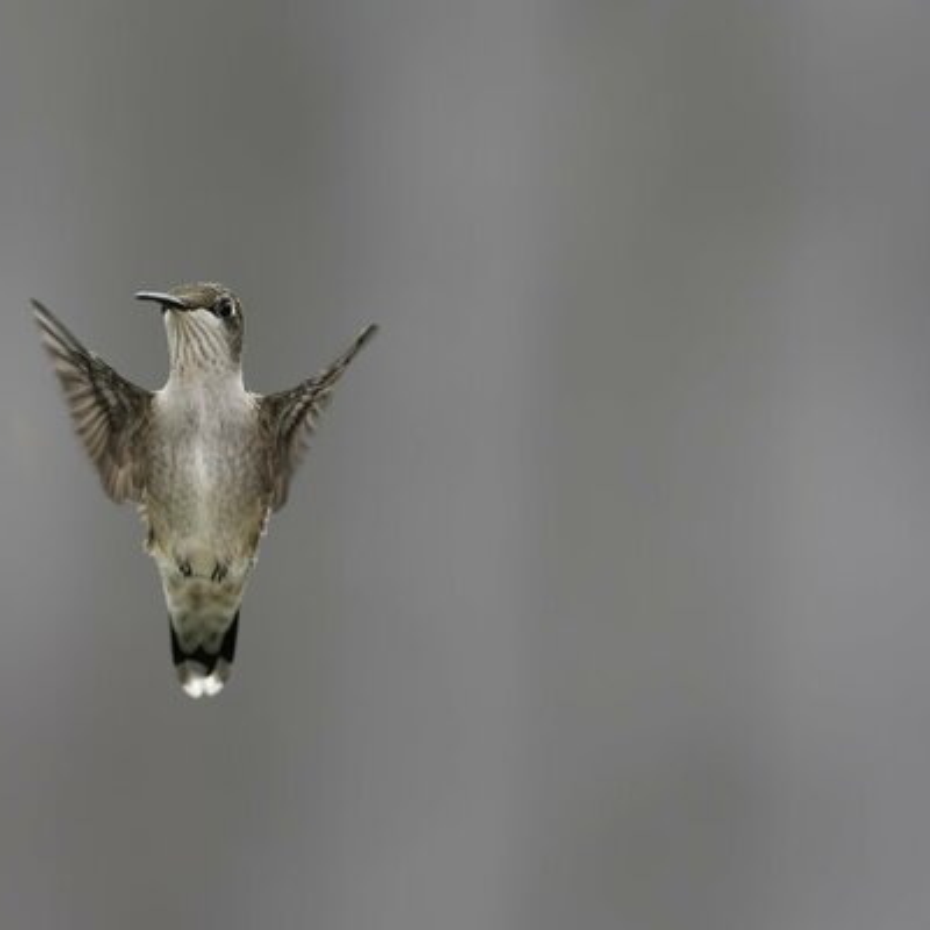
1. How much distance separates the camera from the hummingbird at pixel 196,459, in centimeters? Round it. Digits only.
54
